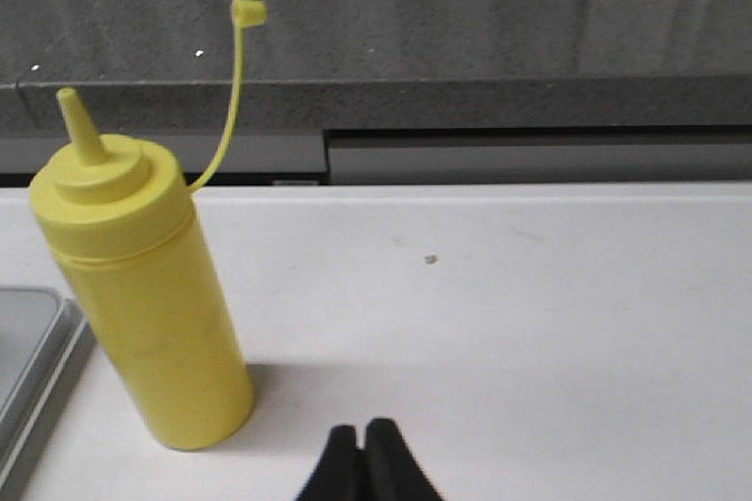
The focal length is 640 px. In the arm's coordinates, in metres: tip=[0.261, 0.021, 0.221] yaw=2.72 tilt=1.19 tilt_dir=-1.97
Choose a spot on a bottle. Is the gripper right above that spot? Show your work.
Bottle: pixel (110, 196)
Going straight down, the gripper lands: below the picture
Offset right in the picture ≈ -0.103 m
Offset up in the picture ≈ 0.146 m
Picture right, in the arm's axes = (cos(yaw), sin(yaw)) = (cos(2.72), sin(2.72)) = (-0.912, 0.409)
Picture up, in the arm's axes = (-sin(yaw), cos(yaw)) = (-0.409, -0.912)
Move = offset right * picture right + offset up * picture up = -0.103 * (-0.912, 0.409) + 0.146 * (-0.409, -0.912) = (0.034, -0.175) m
Target = tip + move = (0.261, 0.021) + (0.034, -0.175) = (0.295, -0.154) m
Length of the move = sqrt(0.034^2 + (-0.175)^2) = 0.178 m
Lined up (within 0.02 m)? 0.178 >= 0.02, so no
